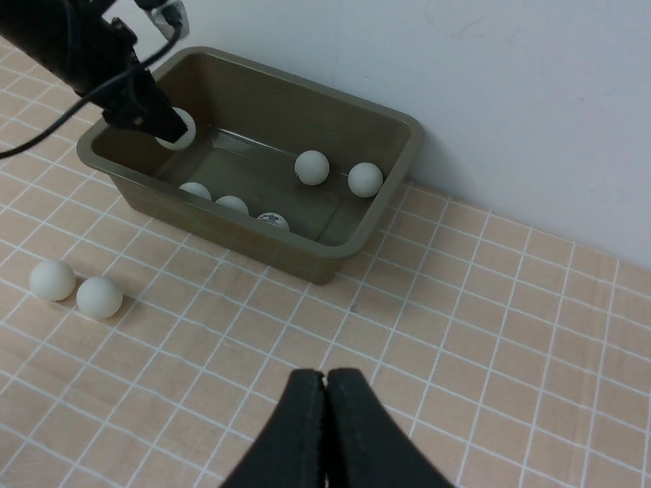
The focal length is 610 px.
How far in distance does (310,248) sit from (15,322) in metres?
0.29

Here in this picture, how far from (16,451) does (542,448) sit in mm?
443

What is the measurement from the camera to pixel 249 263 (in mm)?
642

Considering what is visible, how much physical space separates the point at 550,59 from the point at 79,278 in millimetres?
499

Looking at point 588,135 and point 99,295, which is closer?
point 99,295

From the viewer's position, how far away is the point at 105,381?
1.777 feet

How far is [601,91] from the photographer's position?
576 mm

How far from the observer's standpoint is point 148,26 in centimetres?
76.6

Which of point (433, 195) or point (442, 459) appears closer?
point (442, 459)

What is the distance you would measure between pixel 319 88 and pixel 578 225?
0.32 meters

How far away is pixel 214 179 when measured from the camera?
0.72 metres

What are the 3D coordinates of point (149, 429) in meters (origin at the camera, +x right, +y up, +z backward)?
(-0.150, -0.158, -0.517)

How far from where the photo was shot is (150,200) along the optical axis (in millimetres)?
631

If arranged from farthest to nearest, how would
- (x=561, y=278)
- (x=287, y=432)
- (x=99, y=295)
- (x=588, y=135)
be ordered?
(x=561, y=278) → (x=588, y=135) → (x=99, y=295) → (x=287, y=432)

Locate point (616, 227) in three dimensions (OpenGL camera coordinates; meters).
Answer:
(0.309, 0.017, -0.668)

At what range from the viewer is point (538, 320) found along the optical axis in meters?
0.63

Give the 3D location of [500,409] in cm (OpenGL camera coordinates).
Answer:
(15.7, -14.9, -55.8)

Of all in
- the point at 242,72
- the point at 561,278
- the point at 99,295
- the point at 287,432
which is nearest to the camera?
the point at 287,432

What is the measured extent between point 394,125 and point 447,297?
0.20 meters

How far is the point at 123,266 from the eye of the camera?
627mm

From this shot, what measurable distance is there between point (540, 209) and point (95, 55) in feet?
1.58

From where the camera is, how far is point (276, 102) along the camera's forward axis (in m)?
0.72

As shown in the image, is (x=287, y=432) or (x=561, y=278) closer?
(x=287, y=432)
